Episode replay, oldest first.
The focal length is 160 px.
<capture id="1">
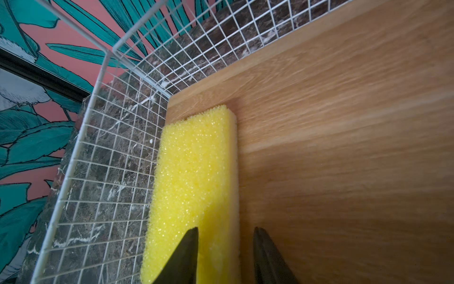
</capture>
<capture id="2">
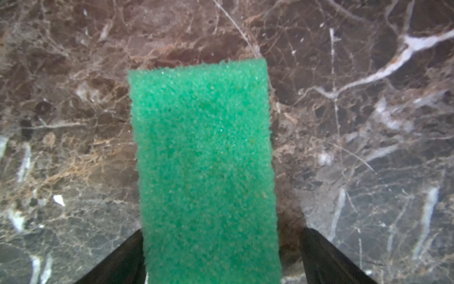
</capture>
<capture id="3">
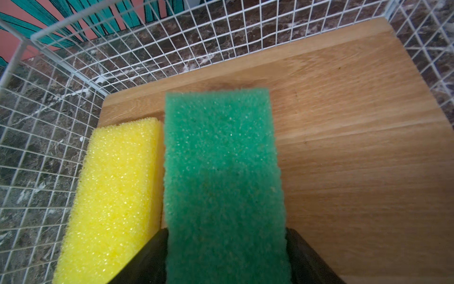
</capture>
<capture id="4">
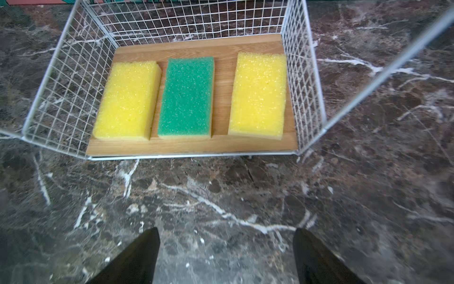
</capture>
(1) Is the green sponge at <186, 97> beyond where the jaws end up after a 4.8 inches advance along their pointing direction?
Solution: Yes
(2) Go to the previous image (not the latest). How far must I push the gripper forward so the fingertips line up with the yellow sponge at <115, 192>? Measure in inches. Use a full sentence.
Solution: Along the gripper's pointing direction, the yellow sponge at <115, 192> lies ahead of the fingertips by 1.3 inches.
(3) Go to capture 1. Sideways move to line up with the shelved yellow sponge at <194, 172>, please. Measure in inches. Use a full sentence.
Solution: The left-right offset of the shelved yellow sponge at <194, 172> with respect to the end effector is 0.8 inches to the left.
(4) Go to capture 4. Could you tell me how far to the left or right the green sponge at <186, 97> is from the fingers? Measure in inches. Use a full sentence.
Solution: Measured left/right from the fingertips, the green sponge at <186, 97> sits 1.9 inches to the left.
